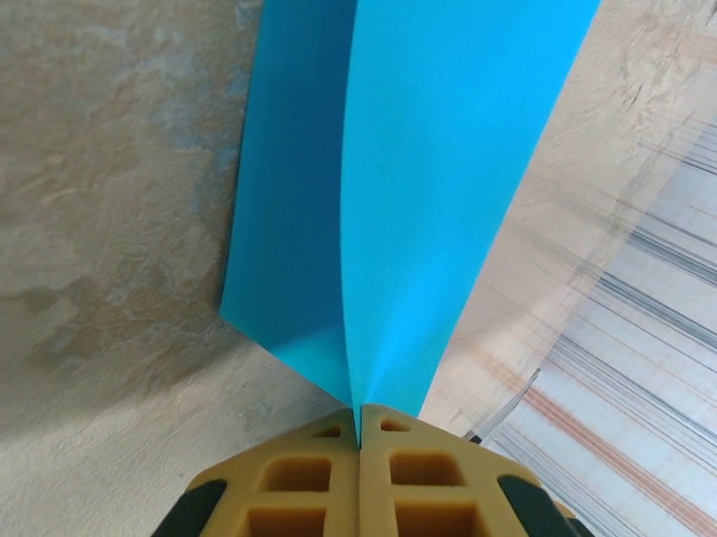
Operator: Distance of point (641, 223) from the lens, in inches?
Robot: 22.4
Operator: Need depth of point (300, 55) from the camera. (Unit: inches)
Robot: 2.5
Operator: Can you tell how far point (19, 399) is from the camera, in inches?
Robot: 2.5
Operator: Depth estimate for point (287, 101), please. (Unit: inches)
Robot: 2.6
Operator: At what distance from the camera does point (310, 288) appear, in inches?
Robot: 3.2
Operator: Is point (579, 186) nearer the camera than point (366, 107), or is it the reverse?
Robot: point (366, 107)
